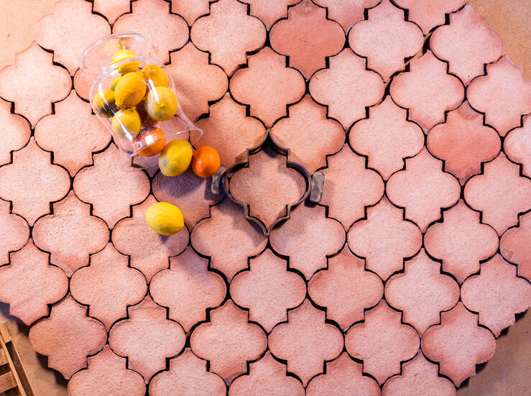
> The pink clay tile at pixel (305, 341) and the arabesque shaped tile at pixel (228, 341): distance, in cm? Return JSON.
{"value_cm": 16.0}
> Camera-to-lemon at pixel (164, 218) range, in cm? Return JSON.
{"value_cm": 90.9}
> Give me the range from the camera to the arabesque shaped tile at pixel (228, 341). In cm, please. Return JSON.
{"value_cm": 98.3}
